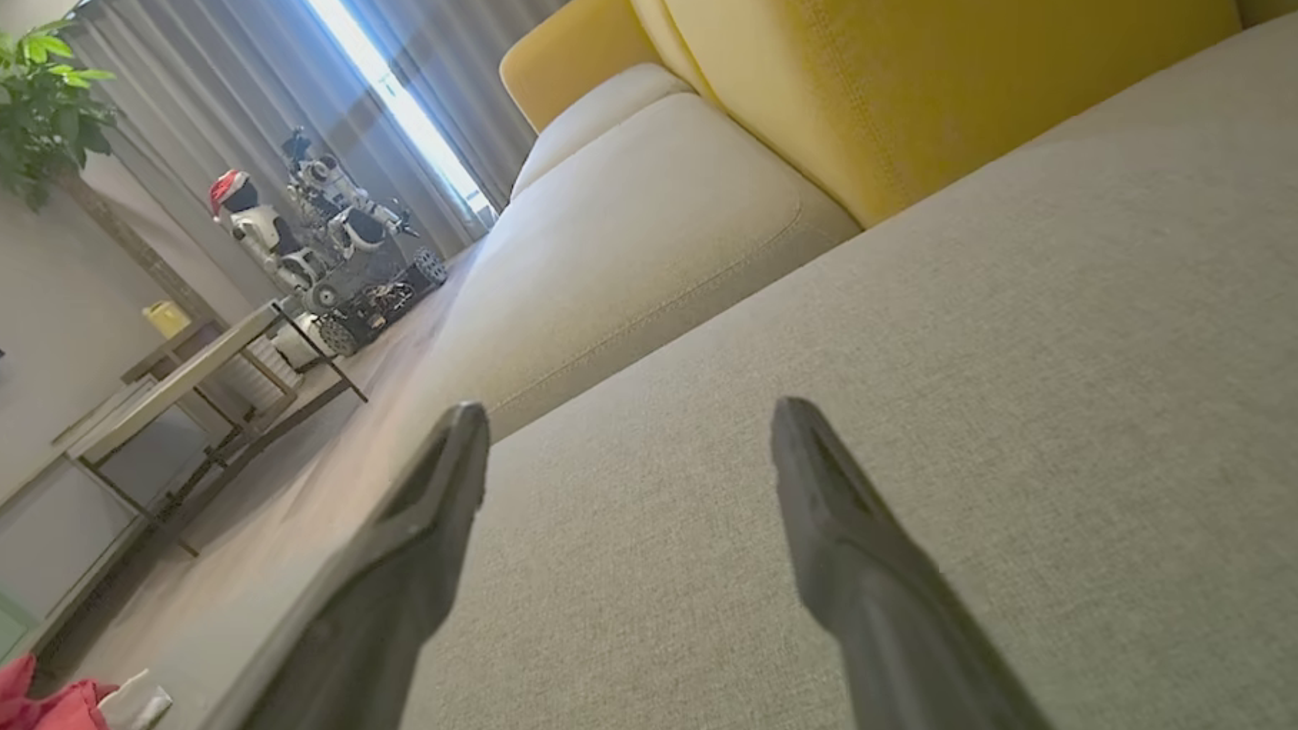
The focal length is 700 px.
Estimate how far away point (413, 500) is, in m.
0.088
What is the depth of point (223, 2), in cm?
347.5
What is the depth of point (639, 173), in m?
1.037
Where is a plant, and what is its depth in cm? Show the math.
Position in the image: (25, 122)
Opposite edges: (6, 189), (15, 39)
Apparent size = √((15 - 6)² + (189 - 39)²) = 150 px
True size ≈ 62.8 cm
Distance = focal length × true size / apparent size = 700 × 62.8 / 150 = 293.1 cm
